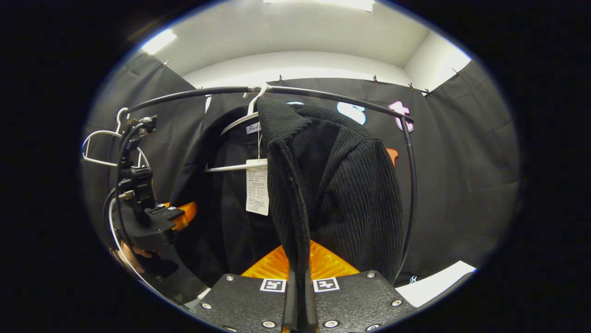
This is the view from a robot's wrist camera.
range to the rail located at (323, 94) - 289 mm.
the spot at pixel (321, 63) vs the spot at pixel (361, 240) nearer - The spot at pixel (361, 240).
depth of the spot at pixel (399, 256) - 93 mm.
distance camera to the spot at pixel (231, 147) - 270 mm.
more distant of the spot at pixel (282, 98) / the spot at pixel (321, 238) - The spot at pixel (282, 98).
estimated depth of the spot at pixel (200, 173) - 257 mm.
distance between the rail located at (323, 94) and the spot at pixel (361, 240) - 320 mm.
